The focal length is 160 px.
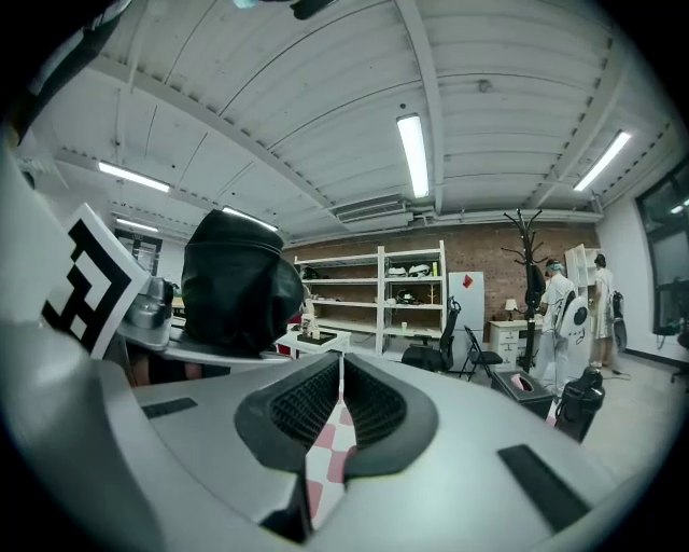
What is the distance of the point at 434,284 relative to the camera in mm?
2717

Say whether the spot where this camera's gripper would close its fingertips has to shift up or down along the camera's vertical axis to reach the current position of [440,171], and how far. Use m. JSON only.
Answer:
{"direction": "up", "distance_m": 1.362}

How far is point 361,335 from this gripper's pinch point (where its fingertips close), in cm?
345.0

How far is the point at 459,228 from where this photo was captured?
2.697 metres

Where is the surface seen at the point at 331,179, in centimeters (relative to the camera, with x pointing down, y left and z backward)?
(-149.6, 19.3, -234.4)

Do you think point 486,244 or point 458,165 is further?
point 486,244

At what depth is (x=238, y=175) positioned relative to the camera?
210.2 centimetres

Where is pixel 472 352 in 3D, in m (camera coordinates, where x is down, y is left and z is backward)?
(1.093, -1.814, -1.809)

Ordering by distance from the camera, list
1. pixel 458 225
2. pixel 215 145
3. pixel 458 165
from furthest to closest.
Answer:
pixel 458 225 → pixel 458 165 → pixel 215 145

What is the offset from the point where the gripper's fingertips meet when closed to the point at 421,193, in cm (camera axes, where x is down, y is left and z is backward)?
(-114.4, -106.1, -183.0)

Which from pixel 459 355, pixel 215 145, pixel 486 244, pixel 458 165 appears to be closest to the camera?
pixel 215 145

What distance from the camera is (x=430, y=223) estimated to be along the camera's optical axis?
2808 mm

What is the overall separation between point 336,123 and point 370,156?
0.638 meters

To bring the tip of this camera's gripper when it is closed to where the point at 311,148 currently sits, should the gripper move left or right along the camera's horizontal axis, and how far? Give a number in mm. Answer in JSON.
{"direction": "left", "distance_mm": 391}

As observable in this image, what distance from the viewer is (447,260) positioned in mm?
2752

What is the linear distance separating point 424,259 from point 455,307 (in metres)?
1.333

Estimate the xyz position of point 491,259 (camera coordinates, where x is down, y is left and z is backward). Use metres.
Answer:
(-0.277, -2.705, -2.356)

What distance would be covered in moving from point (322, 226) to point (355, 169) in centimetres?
209.5

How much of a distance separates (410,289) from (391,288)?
1.224ft

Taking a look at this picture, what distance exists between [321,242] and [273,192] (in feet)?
5.975

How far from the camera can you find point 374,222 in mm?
3095

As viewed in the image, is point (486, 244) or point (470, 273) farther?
point (486, 244)

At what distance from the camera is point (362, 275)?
351.4 centimetres

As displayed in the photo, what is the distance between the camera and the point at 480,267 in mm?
2444

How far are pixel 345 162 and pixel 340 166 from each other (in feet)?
0.352

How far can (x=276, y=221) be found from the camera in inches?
149.77
